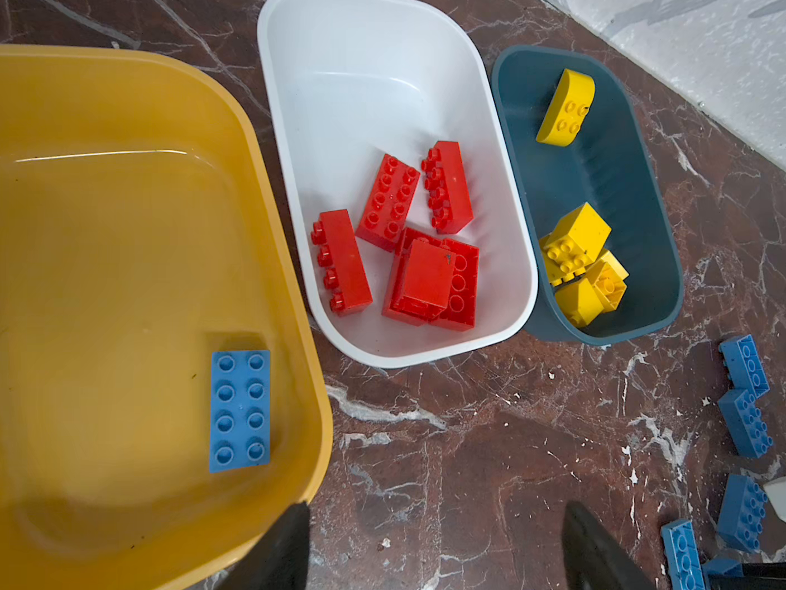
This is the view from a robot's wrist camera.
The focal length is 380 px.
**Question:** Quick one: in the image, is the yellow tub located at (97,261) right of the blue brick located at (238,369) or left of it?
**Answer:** left

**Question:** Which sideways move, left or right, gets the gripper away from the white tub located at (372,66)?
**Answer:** right

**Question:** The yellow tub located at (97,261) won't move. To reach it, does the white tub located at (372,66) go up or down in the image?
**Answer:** down

